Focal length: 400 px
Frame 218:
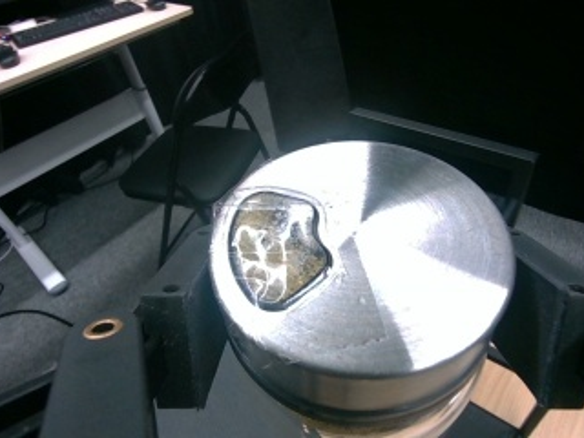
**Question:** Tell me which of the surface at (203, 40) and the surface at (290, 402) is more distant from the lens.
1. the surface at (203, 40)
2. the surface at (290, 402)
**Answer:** 1. the surface at (203, 40)

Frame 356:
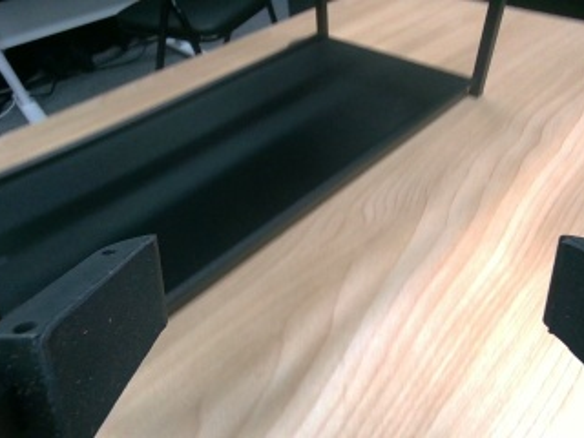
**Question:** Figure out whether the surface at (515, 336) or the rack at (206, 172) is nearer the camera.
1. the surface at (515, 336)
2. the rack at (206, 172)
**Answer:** 1. the surface at (515, 336)

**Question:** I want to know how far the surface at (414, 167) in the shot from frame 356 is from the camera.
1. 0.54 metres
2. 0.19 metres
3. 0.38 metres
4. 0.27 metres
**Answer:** 4. 0.27 metres

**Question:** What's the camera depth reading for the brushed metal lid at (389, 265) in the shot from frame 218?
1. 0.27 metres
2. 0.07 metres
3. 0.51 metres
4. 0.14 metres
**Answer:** 2. 0.07 metres

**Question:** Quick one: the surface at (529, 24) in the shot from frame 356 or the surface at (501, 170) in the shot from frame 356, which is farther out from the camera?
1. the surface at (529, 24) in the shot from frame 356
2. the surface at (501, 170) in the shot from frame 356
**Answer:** 1. the surface at (529, 24) in the shot from frame 356

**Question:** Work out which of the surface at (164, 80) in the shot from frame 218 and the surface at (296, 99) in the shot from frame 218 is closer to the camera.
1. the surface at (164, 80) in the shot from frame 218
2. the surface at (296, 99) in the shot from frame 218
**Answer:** 2. the surface at (296, 99) in the shot from frame 218

